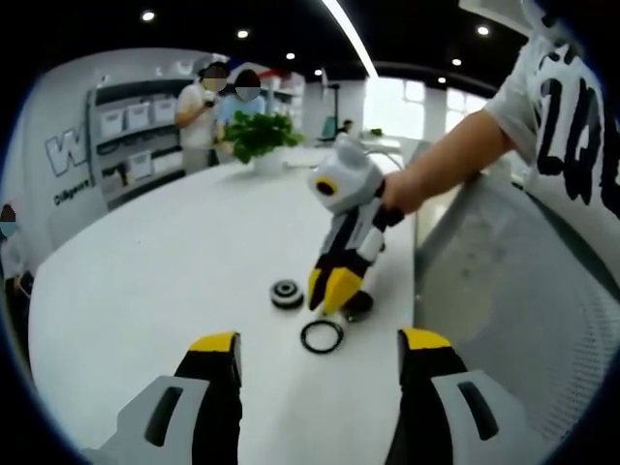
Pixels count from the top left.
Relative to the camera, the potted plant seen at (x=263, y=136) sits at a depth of 75.5 cm.
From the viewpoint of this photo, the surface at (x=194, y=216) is 50.5 cm away.
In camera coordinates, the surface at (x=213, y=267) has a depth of 31.5 cm.
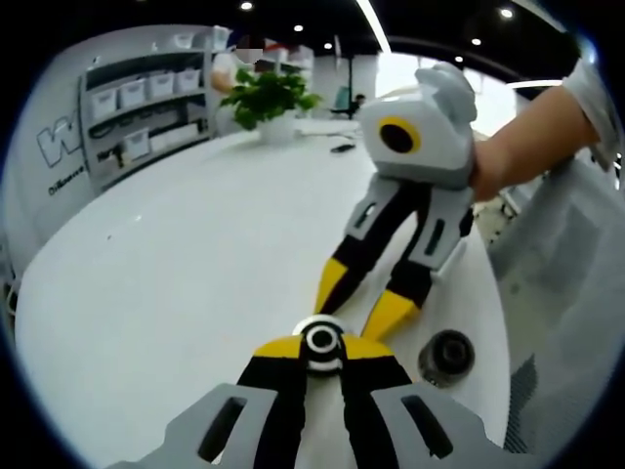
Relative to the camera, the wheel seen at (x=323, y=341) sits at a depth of 12.1 cm.
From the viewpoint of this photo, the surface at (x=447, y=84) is 7.7 cm away.
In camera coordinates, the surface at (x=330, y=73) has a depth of 369.7 cm.
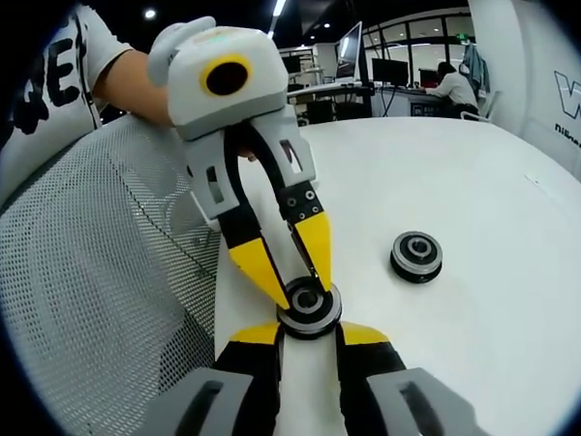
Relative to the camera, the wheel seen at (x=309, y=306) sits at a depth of 11.5 cm.
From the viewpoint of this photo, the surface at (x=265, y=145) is 13.0 cm away.
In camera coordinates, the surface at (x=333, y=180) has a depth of 26.6 cm.
